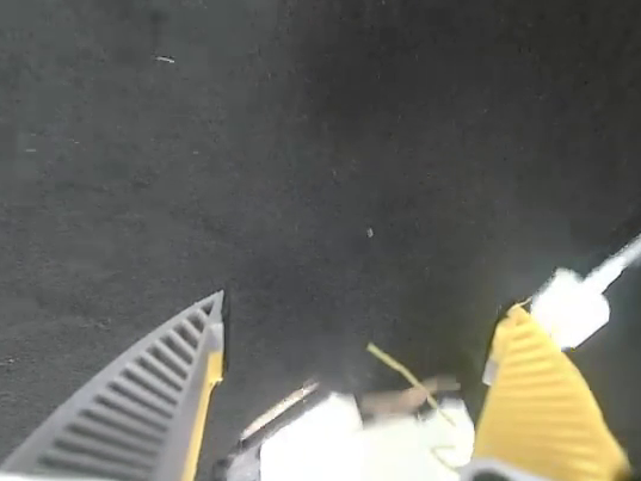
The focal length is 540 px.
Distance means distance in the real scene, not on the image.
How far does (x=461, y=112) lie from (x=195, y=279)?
4.24 inches

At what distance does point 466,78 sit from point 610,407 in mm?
196

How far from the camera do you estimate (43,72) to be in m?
0.146

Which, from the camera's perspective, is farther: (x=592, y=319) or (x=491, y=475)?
(x=592, y=319)

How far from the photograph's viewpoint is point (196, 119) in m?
0.162

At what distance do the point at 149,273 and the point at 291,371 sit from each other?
0.077 metres

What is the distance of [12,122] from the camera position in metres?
0.152

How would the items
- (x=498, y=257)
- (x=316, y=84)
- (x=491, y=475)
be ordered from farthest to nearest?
(x=498, y=257)
(x=316, y=84)
(x=491, y=475)

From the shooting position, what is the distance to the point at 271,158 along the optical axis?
0.172 m

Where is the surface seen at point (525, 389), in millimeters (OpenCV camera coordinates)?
(37, 27, 102)

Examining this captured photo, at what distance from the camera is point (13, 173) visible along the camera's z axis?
0.162 metres

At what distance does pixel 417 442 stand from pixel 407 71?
0.168 m

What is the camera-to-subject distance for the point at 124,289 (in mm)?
194

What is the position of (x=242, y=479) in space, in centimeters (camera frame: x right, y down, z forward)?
(-3.7, 11.5, 26.2)

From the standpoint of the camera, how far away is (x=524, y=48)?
0.535 ft

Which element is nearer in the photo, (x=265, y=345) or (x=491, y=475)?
(x=491, y=475)

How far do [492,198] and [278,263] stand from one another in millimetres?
78

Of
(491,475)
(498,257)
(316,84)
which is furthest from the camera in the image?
(498,257)

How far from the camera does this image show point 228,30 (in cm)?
14.8

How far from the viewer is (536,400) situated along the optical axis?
0.324 ft

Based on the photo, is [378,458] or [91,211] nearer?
[91,211]

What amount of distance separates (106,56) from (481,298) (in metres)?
0.161

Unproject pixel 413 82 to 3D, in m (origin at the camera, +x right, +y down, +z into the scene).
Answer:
(0.028, -0.047, 0.164)
